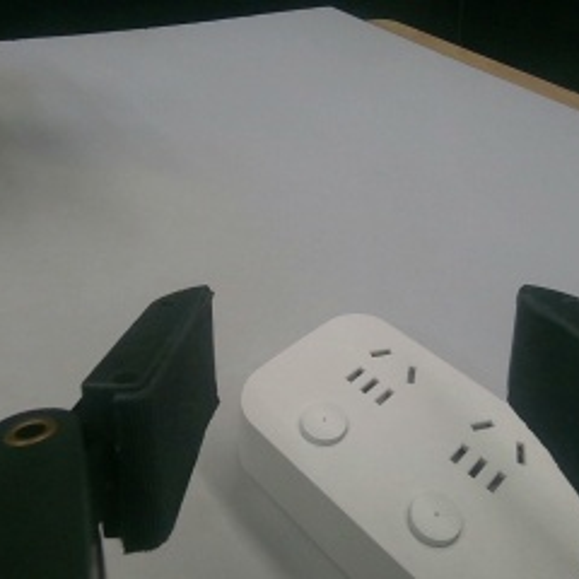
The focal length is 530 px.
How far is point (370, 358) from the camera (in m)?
0.19
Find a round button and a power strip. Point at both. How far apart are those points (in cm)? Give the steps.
Round button: at (435, 519), depth ≈ 14.1 cm
Power strip: at (396, 457), depth ≈ 15.7 cm
Difference across the image ≈ 1.4 cm
Depth difference = 15.7 − 14.1 = 1.6 cm
Straight-line distance = √(difference across the image² + depth difference²) = √(1.4² + 1.6²) = 2.1 cm
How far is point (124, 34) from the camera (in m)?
0.54
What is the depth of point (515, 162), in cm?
38.2
